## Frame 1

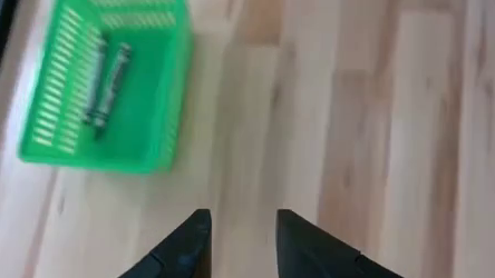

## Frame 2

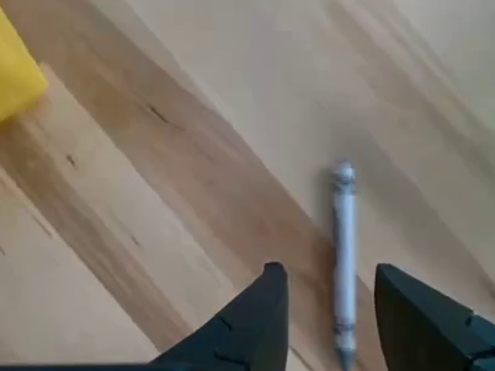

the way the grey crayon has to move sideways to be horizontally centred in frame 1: right.
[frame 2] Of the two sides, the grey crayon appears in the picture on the right.
